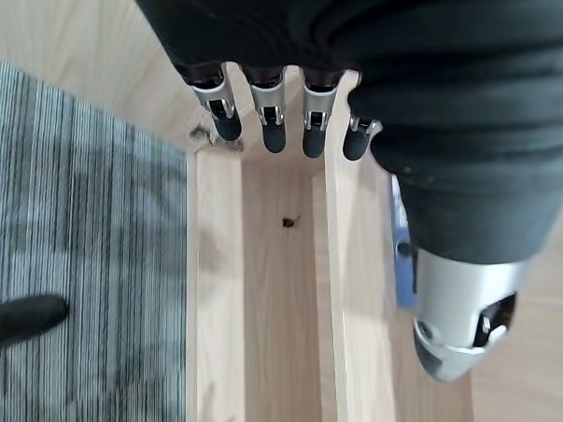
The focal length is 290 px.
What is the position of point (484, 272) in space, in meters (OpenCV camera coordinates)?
(0.042, 0.013, 0.058)

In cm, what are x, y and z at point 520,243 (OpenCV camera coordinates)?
(4.6, 0.6, 5.4)

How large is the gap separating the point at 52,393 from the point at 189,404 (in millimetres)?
240

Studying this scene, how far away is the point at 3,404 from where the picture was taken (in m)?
0.46

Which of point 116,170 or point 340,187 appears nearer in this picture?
point 340,187

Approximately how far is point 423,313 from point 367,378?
32.3 centimetres

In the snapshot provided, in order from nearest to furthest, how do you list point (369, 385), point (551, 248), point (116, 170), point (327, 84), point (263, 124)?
point (327, 84)
point (263, 124)
point (369, 385)
point (551, 248)
point (116, 170)

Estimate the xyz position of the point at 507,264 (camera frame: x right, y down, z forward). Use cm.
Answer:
(4.6, 1.1, 5.7)

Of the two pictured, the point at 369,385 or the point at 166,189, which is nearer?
the point at 369,385

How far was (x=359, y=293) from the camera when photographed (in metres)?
0.36

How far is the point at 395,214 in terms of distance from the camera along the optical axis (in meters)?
0.43

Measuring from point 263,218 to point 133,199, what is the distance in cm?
28.7

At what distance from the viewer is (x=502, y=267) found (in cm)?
5.7

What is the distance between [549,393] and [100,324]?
2.585 feet

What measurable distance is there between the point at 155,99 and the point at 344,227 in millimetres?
322

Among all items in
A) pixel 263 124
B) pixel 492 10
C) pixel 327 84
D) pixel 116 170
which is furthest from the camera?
pixel 116 170

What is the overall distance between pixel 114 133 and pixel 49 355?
435 mm

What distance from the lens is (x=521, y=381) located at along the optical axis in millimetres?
468

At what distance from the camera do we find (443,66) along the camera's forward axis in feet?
0.15

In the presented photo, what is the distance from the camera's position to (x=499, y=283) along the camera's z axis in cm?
5.9

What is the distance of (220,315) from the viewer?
62.8 centimetres

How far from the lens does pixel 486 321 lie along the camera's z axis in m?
0.07

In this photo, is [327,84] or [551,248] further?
[551,248]
